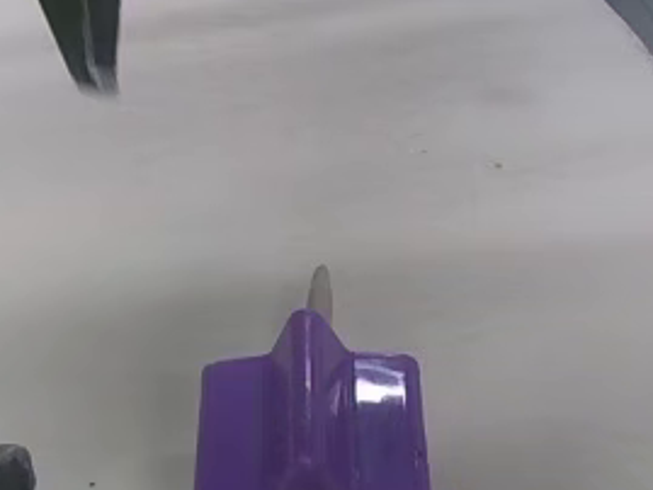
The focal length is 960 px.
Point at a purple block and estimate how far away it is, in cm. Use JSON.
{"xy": [311, 428], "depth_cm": 12.9}
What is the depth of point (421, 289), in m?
0.185
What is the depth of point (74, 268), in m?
0.197
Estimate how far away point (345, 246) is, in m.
0.196
